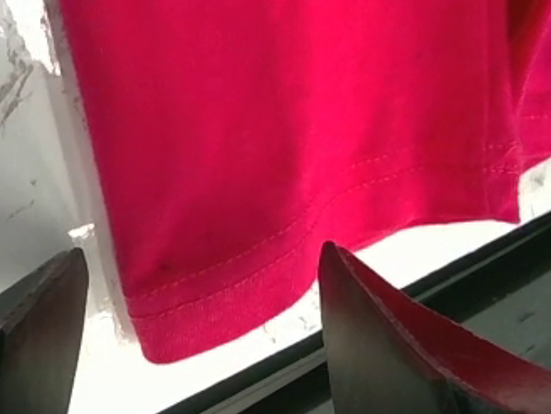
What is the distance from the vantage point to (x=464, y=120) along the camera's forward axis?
7.40 inches

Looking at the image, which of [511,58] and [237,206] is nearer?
[237,206]

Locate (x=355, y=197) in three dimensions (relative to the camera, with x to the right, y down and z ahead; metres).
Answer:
(0.022, -0.003, 0.191)

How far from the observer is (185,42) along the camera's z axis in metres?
0.14

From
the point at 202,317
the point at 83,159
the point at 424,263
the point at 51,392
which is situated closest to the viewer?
the point at 51,392

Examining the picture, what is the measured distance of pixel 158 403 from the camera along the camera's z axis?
0.591 ft

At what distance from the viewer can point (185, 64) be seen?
140 millimetres

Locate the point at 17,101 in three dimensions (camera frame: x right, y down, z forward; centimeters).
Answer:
(-5.2, -2.1, 12.6)

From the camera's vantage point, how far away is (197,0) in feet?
0.45

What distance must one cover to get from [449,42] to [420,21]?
0.01 metres

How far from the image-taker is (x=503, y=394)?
76mm

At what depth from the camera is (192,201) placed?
5.97 inches

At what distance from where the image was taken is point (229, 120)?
15.1 cm

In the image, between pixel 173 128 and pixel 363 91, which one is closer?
pixel 173 128

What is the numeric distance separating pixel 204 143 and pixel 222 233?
0.91 inches

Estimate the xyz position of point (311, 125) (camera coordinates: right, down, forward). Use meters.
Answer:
(0.009, -0.021, 0.168)

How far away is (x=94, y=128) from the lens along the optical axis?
13.5 centimetres

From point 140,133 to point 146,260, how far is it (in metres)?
0.03

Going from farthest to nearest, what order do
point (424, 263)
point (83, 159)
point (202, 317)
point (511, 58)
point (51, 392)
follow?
point (424, 263)
point (511, 58)
point (202, 317)
point (83, 159)
point (51, 392)

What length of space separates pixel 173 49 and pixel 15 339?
70 mm

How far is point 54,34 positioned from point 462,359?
94mm

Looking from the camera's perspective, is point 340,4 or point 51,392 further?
point 340,4

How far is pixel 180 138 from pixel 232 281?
0.131ft
